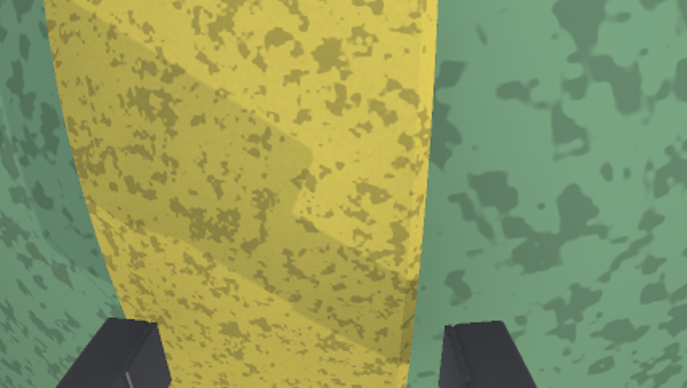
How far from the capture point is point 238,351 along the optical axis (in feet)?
0.315

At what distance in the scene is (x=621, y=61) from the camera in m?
0.075

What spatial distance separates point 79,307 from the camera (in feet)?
0.485

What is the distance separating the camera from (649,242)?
9.2 cm

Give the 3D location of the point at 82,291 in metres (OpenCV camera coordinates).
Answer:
(-0.091, 0.035, 0.142)

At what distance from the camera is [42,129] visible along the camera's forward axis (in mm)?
111

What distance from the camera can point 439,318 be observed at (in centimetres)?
11.4

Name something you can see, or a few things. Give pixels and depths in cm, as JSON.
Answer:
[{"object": "sponge", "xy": [260, 167], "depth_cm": 7.1}]

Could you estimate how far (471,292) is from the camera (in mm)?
108

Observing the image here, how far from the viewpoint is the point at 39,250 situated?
0.453 ft

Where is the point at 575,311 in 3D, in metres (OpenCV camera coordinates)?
(0.058, 0.031, 0.106)
